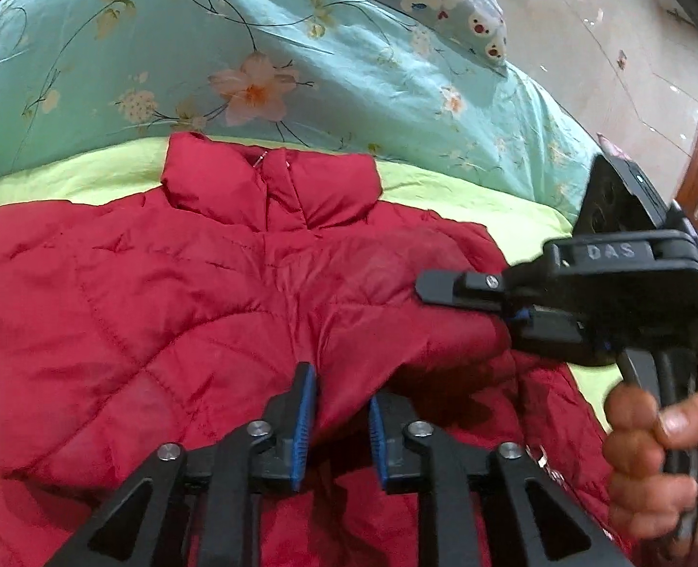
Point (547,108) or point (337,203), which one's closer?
point (337,203)

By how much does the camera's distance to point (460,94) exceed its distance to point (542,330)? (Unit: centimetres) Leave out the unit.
28.0

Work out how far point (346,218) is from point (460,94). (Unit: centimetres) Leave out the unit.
35.8

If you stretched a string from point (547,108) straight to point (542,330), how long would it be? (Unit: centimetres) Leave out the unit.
70.1

